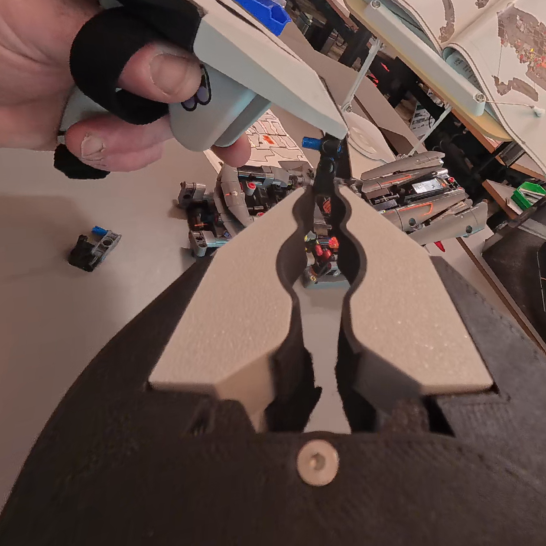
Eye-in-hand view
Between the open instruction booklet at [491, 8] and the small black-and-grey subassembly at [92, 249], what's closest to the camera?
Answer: The small black-and-grey subassembly
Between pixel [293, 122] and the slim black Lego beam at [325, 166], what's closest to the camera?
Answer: The slim black Lego beam at [325, 166]
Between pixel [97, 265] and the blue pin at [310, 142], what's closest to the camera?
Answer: The blue pin at [310, 142]
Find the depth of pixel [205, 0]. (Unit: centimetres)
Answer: 12.2 cm
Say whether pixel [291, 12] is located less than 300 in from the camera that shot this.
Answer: Yes
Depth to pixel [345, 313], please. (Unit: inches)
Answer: 3.1 in
